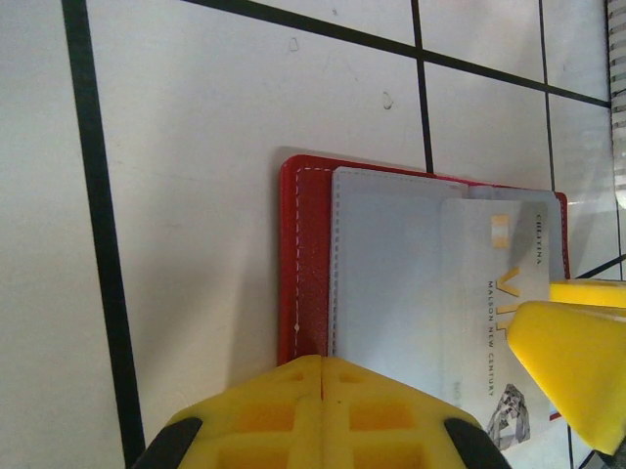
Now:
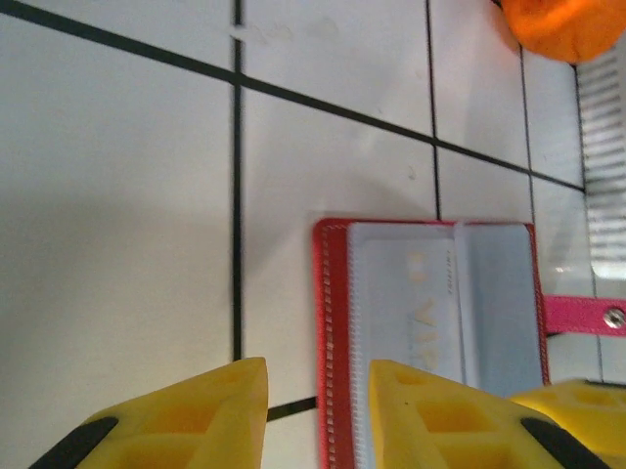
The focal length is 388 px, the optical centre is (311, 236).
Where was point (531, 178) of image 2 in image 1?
[547, 95]
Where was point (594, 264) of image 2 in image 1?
[619, 194]
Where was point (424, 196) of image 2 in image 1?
[405, 131]
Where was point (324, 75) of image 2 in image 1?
out of view
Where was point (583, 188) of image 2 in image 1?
[609, 102]
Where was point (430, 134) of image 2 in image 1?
[412, 43]
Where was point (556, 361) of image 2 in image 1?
hidden
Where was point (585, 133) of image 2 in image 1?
[612, 33]
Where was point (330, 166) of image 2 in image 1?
[262, 98]
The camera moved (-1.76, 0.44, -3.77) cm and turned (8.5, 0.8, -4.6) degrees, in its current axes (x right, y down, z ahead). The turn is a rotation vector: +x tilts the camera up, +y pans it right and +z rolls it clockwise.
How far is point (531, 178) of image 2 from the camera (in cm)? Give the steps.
Same point in image 1: (547, 95)
Lens distortion: small
Corrected for the turn = (547, 95) rotated by (-8.5, -0.8, 4.6) degrees = (539, 176)
Disparity in x = 539 - 531 = 8 px, too small to triangulate
Estimated depth ~ 23.8 cm
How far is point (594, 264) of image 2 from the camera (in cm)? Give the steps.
Same point in image 1: (619, 194)
Lens distortion: small
Corrected for the turn = (619, 194) rotated by (-8.5, -0.8, 4.6) degrees = (610, 276)
Disparity in x = 610 - 594 = 16 px
Pixels from centre = 610 - 311 = 299 px
Depth = (focal length * move right - pixels from centre * move ahead) / disparity = (388 * (-1.76) - 299 * (-3.77)) / 16 = (-682.88 - (-1127.23)) / 16 = 444.35 / 16 = 27.8 cm
